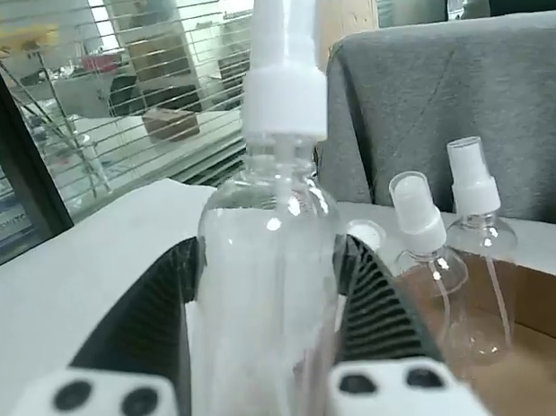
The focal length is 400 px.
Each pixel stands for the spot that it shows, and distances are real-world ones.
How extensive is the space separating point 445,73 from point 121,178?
0.656 m

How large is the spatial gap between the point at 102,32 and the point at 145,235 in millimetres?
425

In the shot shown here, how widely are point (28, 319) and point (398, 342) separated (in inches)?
19.30

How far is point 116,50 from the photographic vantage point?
797 mm

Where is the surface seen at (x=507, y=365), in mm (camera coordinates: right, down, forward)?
(157, 108, 276)

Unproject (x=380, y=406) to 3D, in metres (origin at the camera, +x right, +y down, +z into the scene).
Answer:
(0.019, 0.036, 0.074)

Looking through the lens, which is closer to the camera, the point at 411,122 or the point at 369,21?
the point at 411,122

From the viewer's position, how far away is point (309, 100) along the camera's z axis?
0.355 ft

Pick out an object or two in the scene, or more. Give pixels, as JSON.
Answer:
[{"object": "clear bottle", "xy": [268, 260]}]

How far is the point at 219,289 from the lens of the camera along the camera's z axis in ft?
0.395

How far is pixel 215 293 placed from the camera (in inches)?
4.76

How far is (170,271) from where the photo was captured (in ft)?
0.388

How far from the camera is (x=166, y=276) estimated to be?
11.6 centimetres

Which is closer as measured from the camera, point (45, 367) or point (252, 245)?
point (252, 245)

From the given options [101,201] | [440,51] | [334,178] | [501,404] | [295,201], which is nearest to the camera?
[295,201]

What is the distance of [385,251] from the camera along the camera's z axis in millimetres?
444

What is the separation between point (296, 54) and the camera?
107mm

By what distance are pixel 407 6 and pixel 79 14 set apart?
916 millimetres
